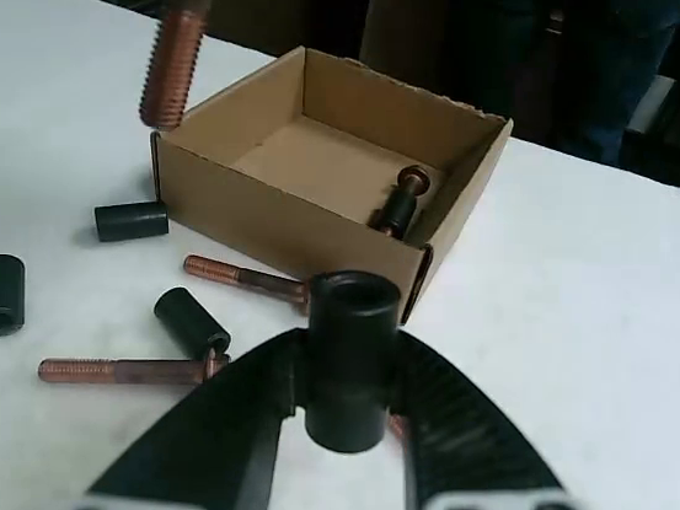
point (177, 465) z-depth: 0.088 meters
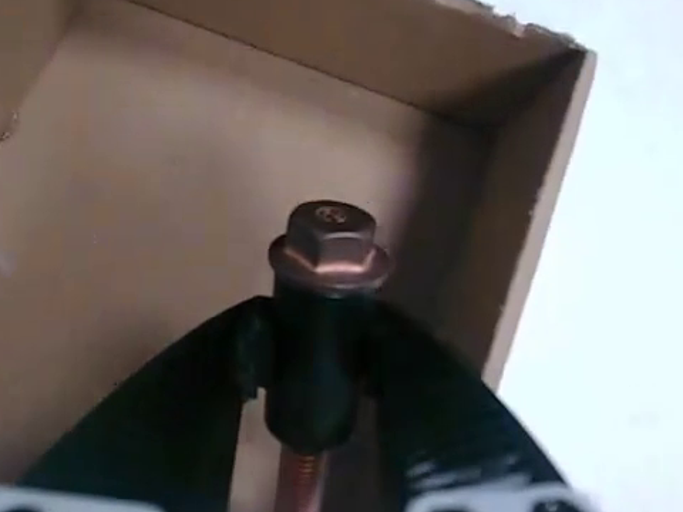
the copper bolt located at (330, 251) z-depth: 0.121 meters
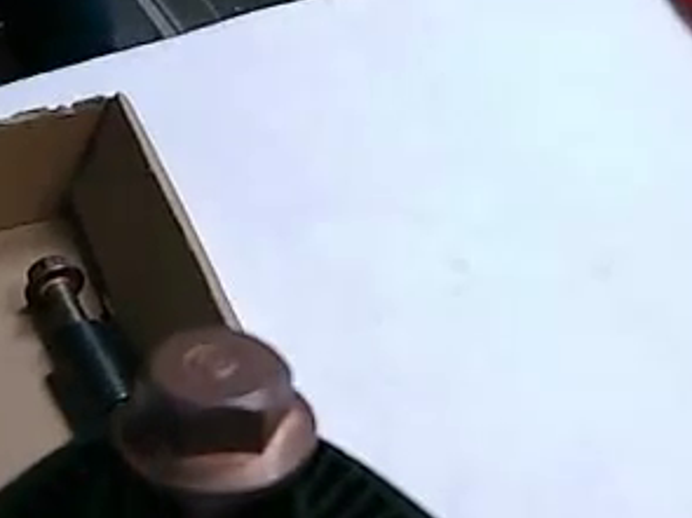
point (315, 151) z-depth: 0.427 meters
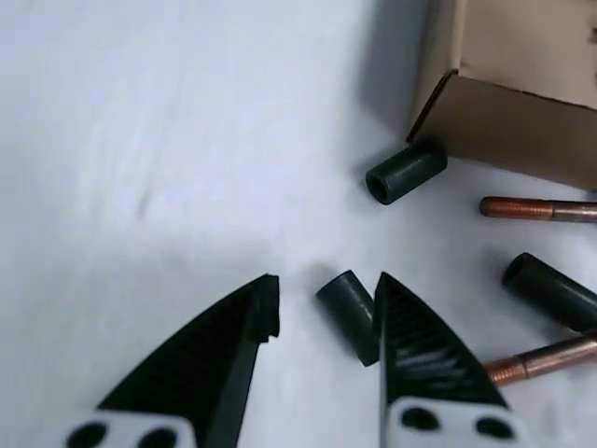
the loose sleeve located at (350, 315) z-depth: 0.159 meters
